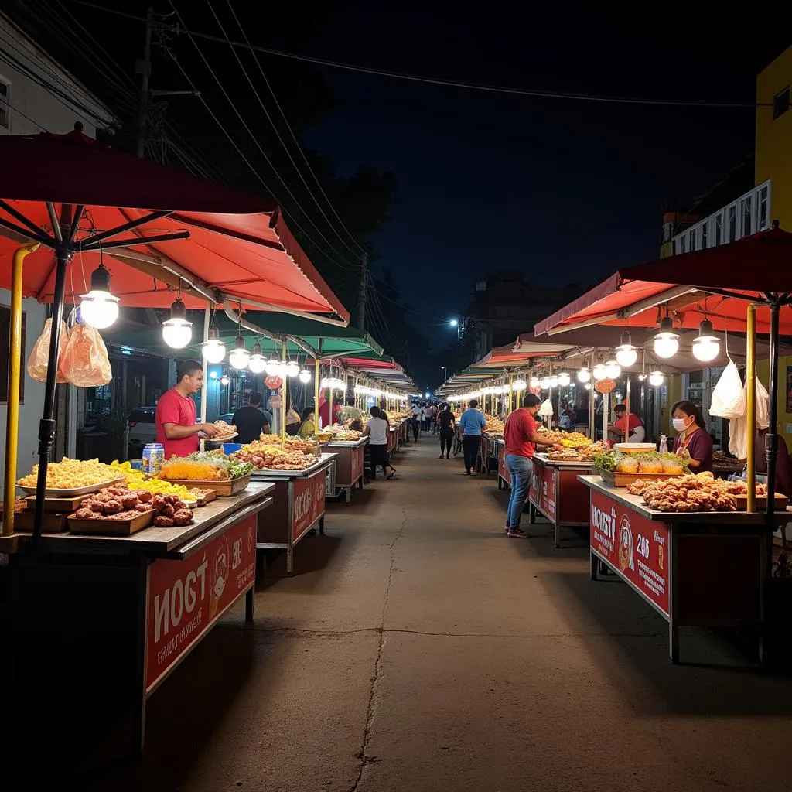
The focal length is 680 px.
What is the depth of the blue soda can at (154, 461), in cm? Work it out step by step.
Opposite edges: (152, 443), (152, 475)
Actual span ≈ 29.4 cm
Apparent span = 475 - 443 = 32 px
Distance = focal length · actual span / apparent span = 680 · 29.4 / 32 = 624.8 cm
